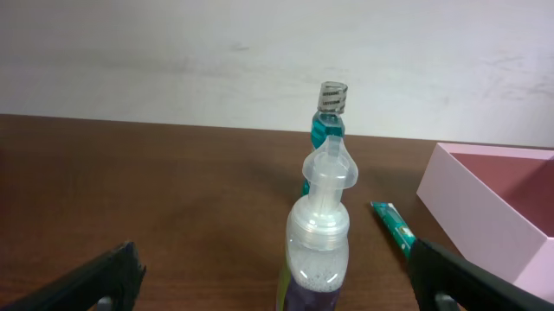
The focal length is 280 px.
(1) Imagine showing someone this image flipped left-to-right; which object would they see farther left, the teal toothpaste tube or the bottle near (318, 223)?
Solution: the teal toothpaste tube
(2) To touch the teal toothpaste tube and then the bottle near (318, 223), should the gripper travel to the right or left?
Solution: left
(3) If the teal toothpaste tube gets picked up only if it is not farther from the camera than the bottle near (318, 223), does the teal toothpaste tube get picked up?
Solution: no
